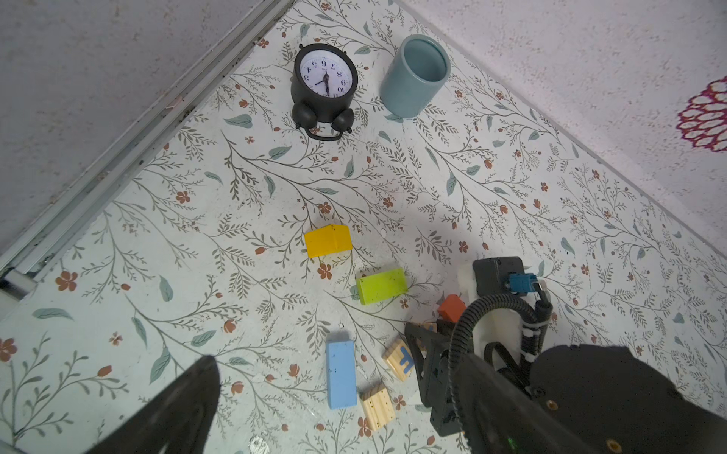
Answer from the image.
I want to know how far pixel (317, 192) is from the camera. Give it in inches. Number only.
13.1
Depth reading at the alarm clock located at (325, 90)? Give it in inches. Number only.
13.4
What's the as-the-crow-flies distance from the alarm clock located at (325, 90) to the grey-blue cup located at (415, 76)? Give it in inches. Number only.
4.6
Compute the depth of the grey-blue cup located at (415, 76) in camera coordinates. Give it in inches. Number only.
12.9
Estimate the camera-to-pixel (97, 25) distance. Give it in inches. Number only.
9.7
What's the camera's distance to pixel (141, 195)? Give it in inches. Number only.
11.0
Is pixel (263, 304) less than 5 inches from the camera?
no
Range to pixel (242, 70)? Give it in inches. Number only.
13.7
